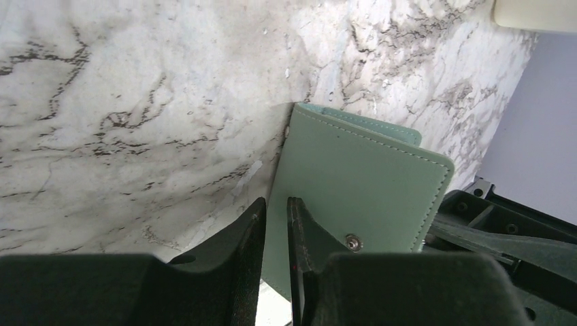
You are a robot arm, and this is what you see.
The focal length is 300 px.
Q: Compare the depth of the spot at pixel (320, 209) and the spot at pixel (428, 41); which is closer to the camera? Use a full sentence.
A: Of the spot at pixel (428, 41) and the spot at pixel (320, 209), the one nearer the lens is the spot at pixel (320, 209).
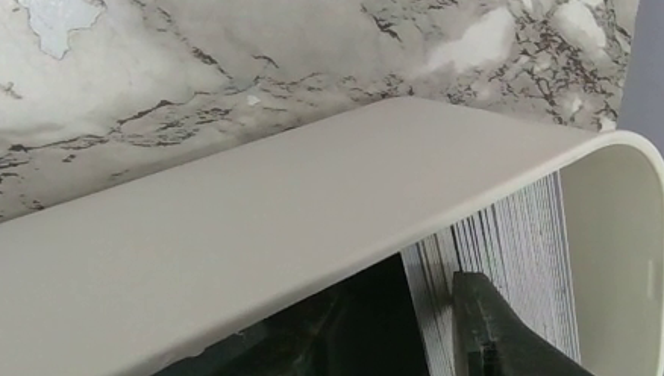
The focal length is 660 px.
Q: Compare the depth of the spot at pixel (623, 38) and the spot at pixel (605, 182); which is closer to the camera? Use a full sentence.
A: Of the spot at pixel (605, 182) and the spot at pixel (623, 38), the one nearer the lens is the spot at pixel (605, 182).
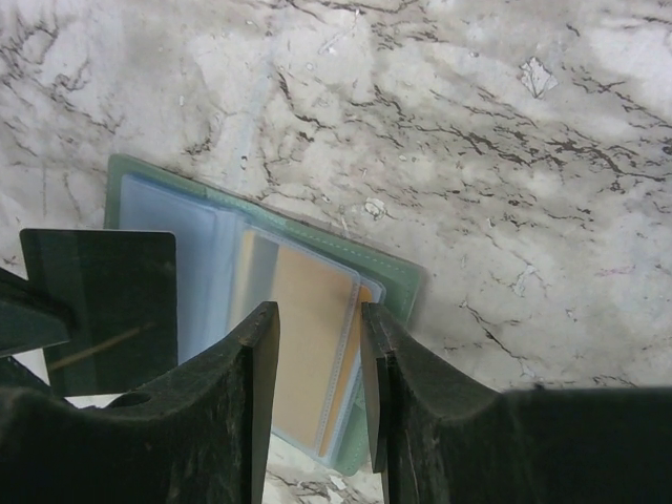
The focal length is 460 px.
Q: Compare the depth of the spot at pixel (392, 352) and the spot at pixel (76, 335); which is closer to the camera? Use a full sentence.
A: Of the spot at pixel (76, 335) and the spot at pixel (392, 352), the one nearer the lens is the spot at pixel (392, 352).
